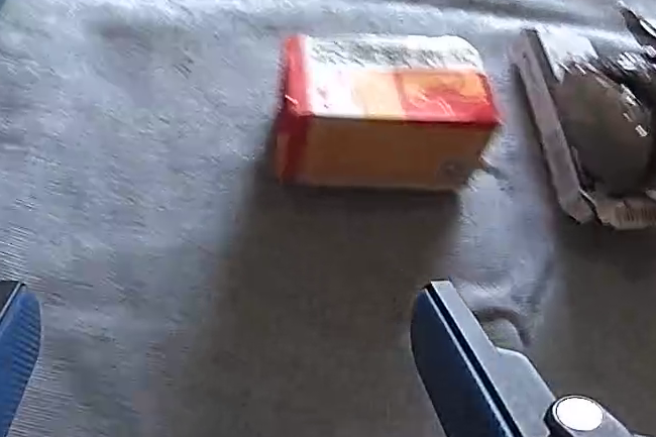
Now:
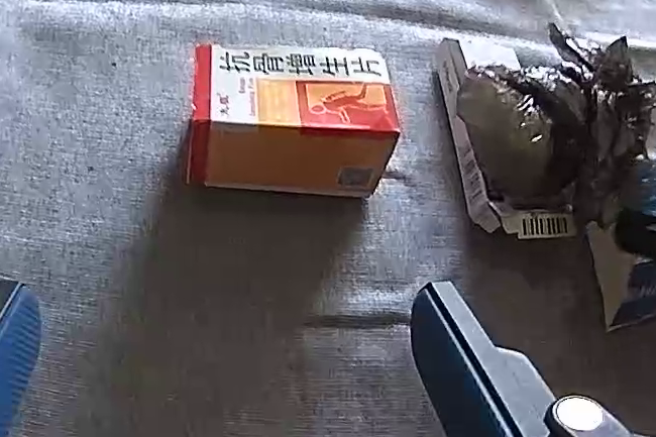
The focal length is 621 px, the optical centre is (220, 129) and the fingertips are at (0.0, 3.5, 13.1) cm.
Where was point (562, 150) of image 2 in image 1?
out of view
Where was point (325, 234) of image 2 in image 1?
[419, 229]
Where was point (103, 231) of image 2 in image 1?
[194, 235]
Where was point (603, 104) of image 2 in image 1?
out of view
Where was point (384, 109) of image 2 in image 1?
[483, 99]
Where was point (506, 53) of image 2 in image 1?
[582, 43]
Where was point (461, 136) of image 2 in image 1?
[550, 126]
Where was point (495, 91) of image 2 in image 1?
[596, 81]
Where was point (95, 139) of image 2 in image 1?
[177, 139]
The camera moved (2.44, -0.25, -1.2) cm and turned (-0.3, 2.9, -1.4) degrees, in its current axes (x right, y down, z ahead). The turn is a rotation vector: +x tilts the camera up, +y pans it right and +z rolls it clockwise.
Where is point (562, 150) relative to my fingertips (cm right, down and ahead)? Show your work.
In image 1: out of view, so can't triangulate
Depth ≈ 22.8 cm
Right of the camera ≈ 14.1 cm
Down from the camera ≈ 0.9 cm
From the fingertips = (right, down, depth) - fingertips = (14.1, 0.9, 22.8) - (0.0, 3.5, 13.1) = (14.1, -2.6, 9.7) cm
Between the fingers? no
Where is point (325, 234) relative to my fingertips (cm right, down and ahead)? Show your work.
In image 1: (419, 229)
Lens distortion: too large to triangulate
Depth ≈ 25.6 cm
Right of the camera = (x - centre x) · depth / focal length = (325 - 220) · 25.6 / 621 = 4.3 cm
Down from the camera = (y - centre y) · depth / focal length = (234 - 129) · 25.6 / 621 = 4.3 cm
From the fingertips = (right, down, depth) - fingertips = (4.3, 4.3, 25.6) - (0.0, 3.5, 13.1) = (4.3, 0.8, 12.5) cm
Between the fingers? no
